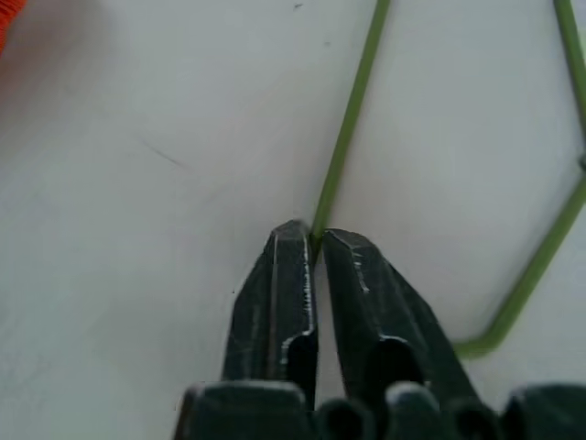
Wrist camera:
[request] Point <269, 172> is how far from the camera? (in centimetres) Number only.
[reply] 11.3
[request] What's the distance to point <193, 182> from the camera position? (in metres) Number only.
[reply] 0.115
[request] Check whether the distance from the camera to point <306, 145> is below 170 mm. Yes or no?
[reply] Yes
